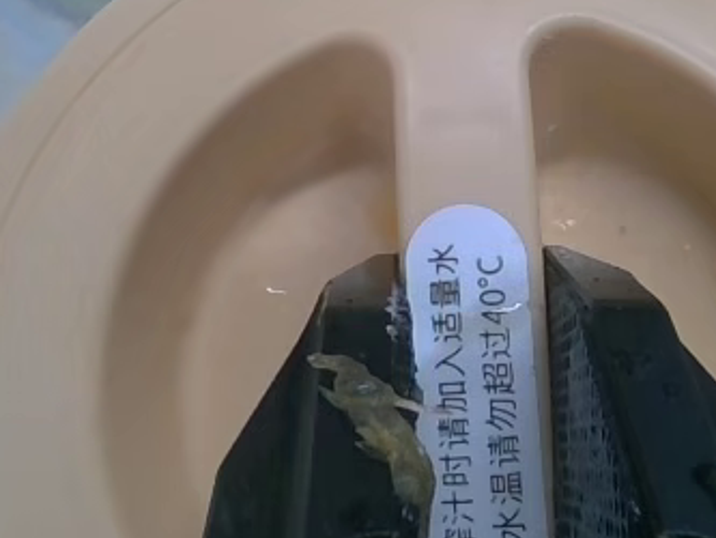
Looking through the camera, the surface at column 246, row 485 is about 6.8 centimeters away.
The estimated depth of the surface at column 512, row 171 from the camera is 9.8 centimeters.
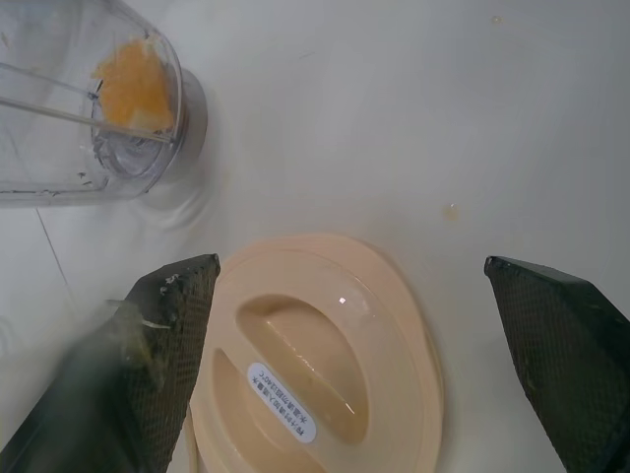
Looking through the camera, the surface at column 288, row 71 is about 18.5 centimeters away.
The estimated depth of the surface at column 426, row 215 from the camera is 14.6 centimeters.
